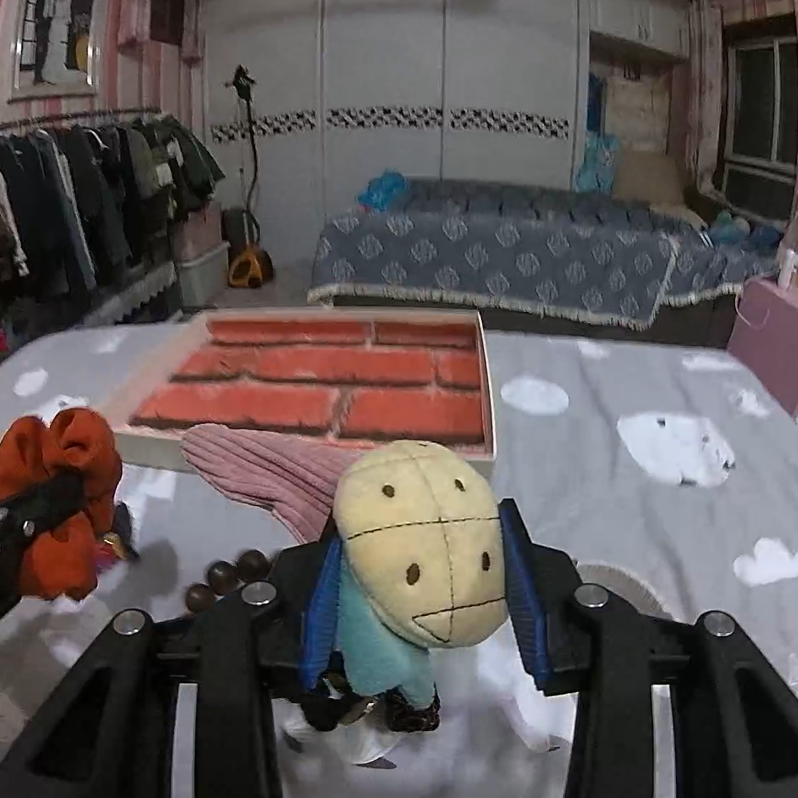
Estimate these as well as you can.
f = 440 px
What width must the gripper clear to close on the yellow plush charm at column 417, row 514? A rough figure will do. Reply in plain English. In reality, the yellow plush charm at column 417, row 514 is 39 millimeters wide.
How much distance separates the camera from the yellow plush charm at column 417, row 514? A rough figure will do. Reply in plain English. In this image, the depth of the yellow plush charm at column 417, row 514 is roughly 105 millimeters.
